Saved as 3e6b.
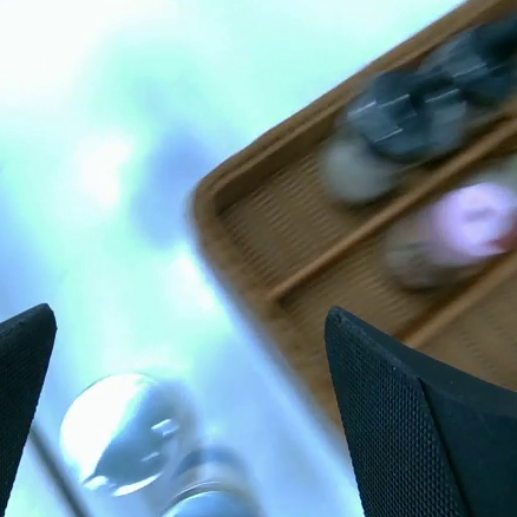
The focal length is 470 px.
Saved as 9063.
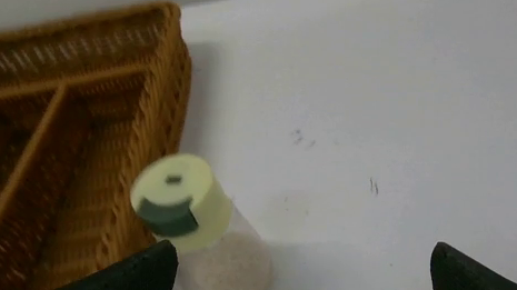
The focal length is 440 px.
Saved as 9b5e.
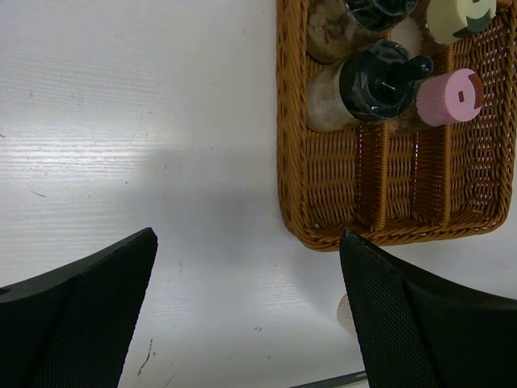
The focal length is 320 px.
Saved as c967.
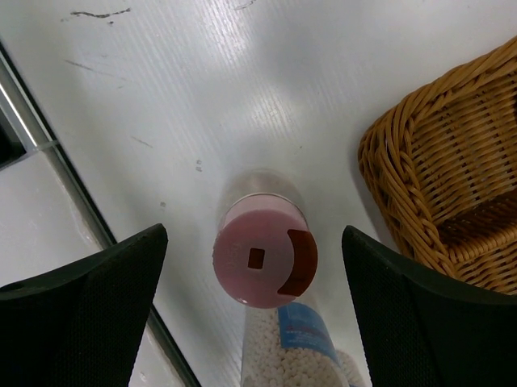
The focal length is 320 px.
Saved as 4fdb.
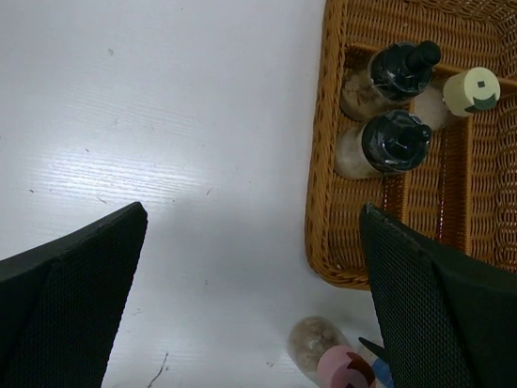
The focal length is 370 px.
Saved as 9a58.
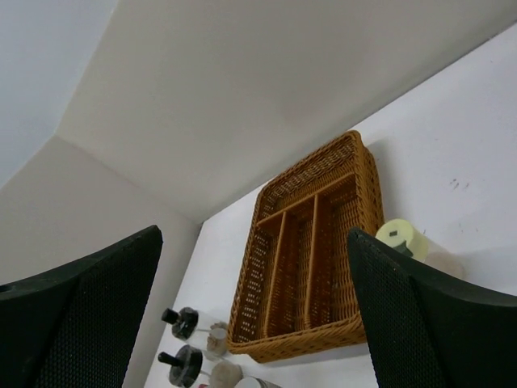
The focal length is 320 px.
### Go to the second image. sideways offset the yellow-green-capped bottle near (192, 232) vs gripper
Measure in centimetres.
6.1 cm left

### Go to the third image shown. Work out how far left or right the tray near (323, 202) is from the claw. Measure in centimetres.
8.0 cm right

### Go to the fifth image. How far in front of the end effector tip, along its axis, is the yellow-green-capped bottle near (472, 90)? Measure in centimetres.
approx. 22.8 cm

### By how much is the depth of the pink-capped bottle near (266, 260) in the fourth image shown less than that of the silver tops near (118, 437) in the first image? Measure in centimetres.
9.1 cm

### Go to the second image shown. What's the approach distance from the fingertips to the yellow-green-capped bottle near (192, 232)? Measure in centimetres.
approx. 5.2 cm

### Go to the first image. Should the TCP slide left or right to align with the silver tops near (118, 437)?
left

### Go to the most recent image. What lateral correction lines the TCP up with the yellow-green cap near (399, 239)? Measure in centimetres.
14.6 cm right

